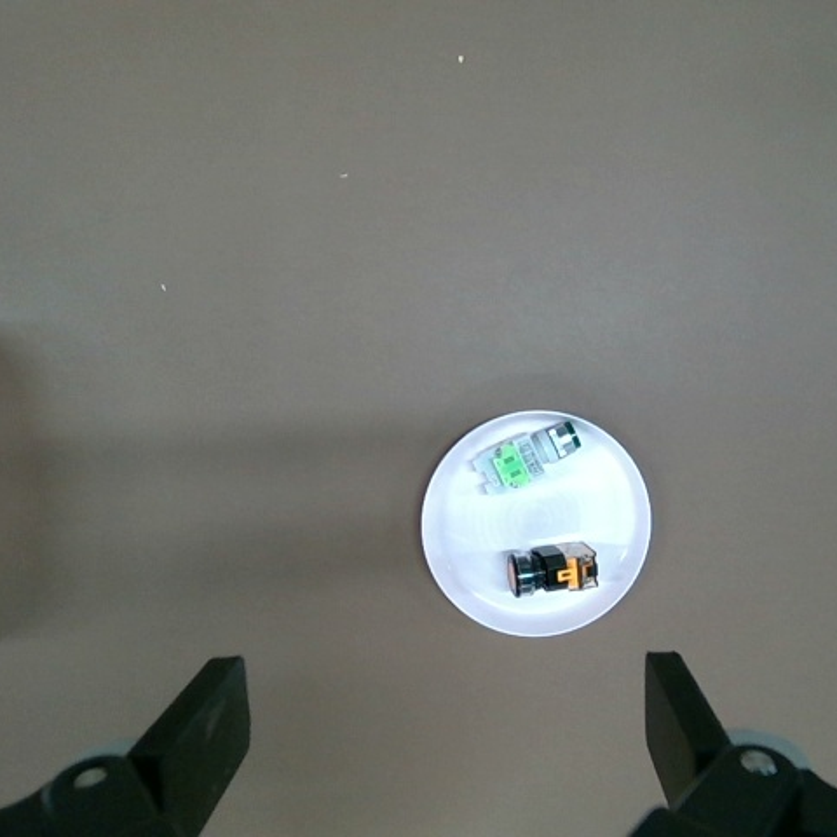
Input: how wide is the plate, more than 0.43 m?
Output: no
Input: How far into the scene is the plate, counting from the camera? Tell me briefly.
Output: 0.555 m from the camera.
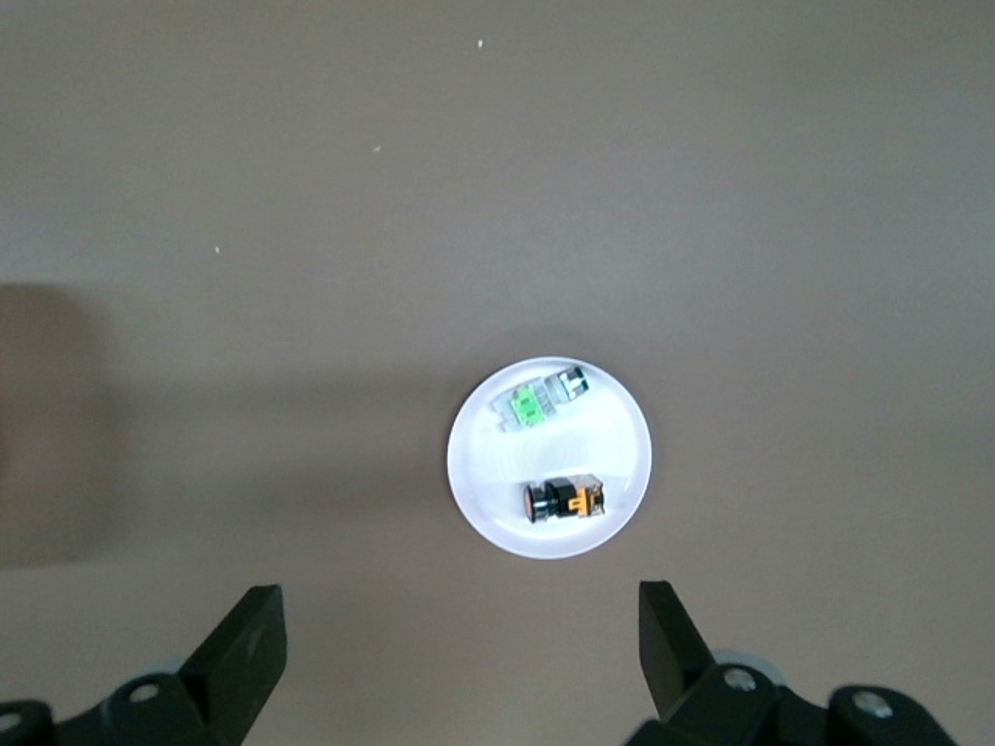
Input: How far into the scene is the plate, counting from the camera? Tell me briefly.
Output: 0.557 m from the camera.
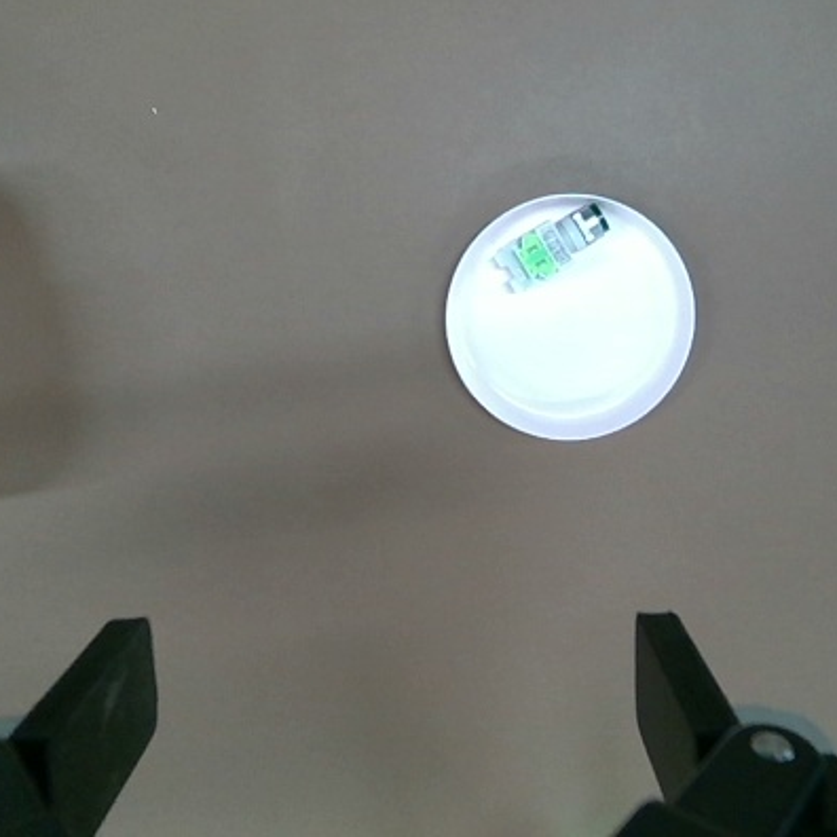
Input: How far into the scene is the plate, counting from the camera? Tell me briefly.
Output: 0.627 m from the camera.
